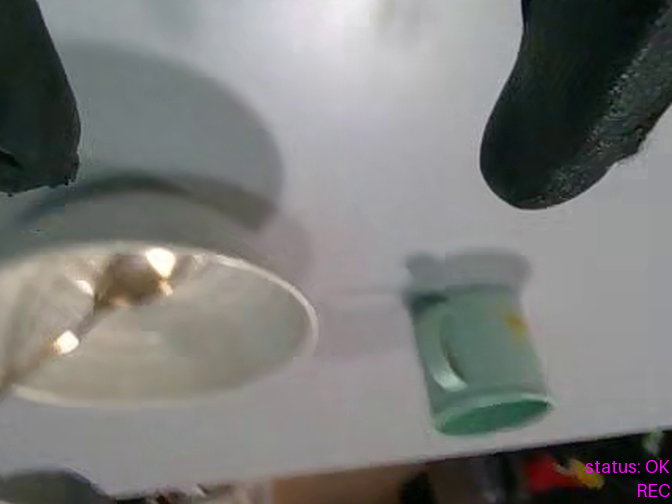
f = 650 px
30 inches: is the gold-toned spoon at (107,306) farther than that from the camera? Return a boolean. false
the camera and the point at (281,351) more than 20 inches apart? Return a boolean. false
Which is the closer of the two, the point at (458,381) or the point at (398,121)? point at (398,121)
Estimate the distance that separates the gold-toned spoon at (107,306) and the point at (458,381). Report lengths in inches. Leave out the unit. 7.9
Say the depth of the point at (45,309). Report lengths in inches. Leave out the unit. 12.6
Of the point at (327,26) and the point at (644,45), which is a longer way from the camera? point at (327,26)
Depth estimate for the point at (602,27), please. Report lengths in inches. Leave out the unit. 2.5
